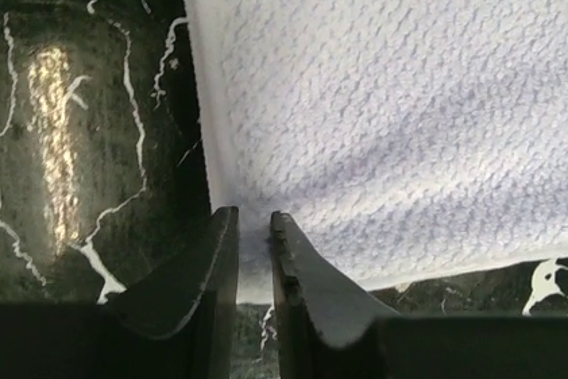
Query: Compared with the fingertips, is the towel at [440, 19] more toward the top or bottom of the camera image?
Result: top
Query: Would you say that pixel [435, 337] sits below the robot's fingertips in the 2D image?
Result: yes
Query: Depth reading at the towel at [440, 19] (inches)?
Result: 5.7
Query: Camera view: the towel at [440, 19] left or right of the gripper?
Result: right
